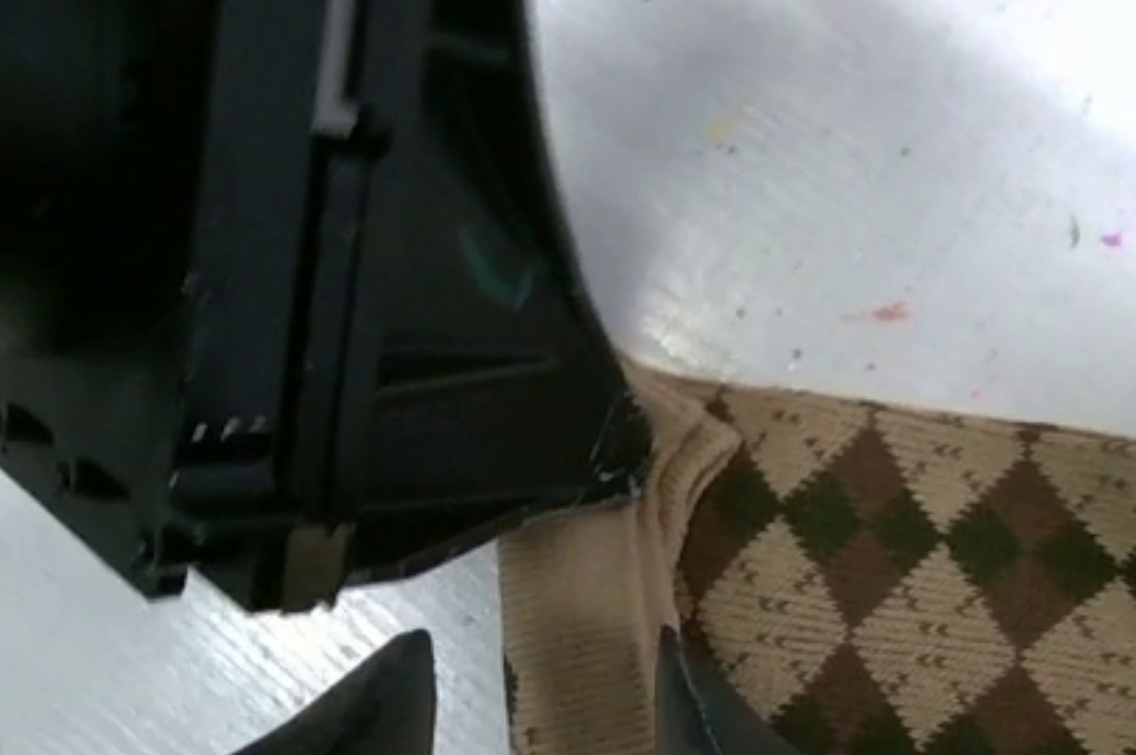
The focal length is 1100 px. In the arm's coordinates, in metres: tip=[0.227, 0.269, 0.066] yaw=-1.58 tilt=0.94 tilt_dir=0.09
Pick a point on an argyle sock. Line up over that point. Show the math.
Argyle sock: at (1045, 633)
Going straight down, the gripper lands at: (588, 648)
Offset right in the image ≈ 0.080 m
Offset up in the image ≈ 0.003 m
Image right, in the arm's axes = (cos(yaw), sin(yaw)) = (cos(-1.58), sin(-1.58)) = (-0.009, -1.000)
Image up, in the arm's axes = (-sin(yaw), cos(yaw)) = (1.000, -0.009)
Move = offset right × image right + offset up × image up = 0.080 × (-0.009, -1.000) + 0.003 × (1.000, -0.009) = (0.002, -0.080) m
Target = tip + move = (0.227, 0.269) + (0.002, -0.080) = (0.229, 0.189) m
Distance to move = √(0.002² + (-0.080)²) = 0.080 m
Lined up before moving (within 0.02 m)? 0.080 ≥ 0.02, so no
